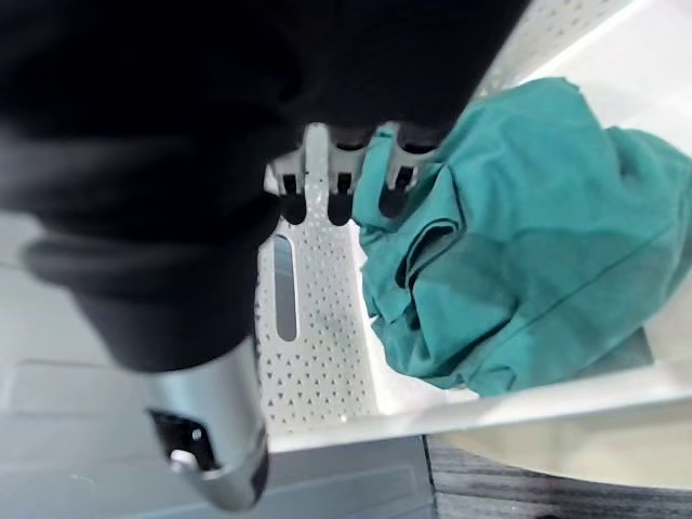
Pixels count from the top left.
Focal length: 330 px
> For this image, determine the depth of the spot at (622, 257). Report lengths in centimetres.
16.5 cm
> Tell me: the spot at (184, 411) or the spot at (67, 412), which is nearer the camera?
The spot at (184, 411)
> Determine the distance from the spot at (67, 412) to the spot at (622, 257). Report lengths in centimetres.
47.2 cm
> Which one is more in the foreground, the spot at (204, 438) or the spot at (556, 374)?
The spot at (204, 438)
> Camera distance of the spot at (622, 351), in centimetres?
18.1 cm
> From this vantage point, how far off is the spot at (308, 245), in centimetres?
33.5 cm
